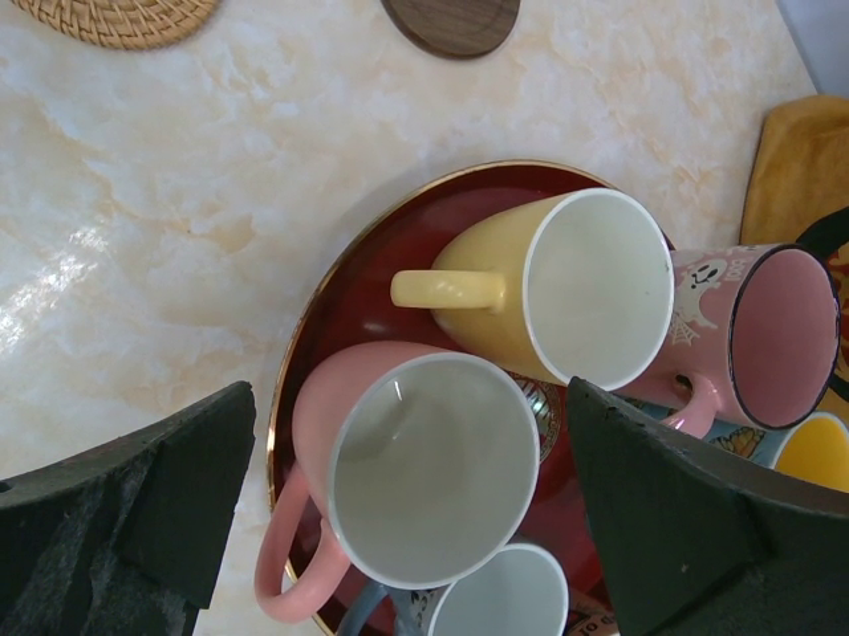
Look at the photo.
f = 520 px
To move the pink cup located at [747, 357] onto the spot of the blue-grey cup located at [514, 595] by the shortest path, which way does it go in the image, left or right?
Left.
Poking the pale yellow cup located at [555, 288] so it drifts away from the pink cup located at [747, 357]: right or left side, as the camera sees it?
Right.
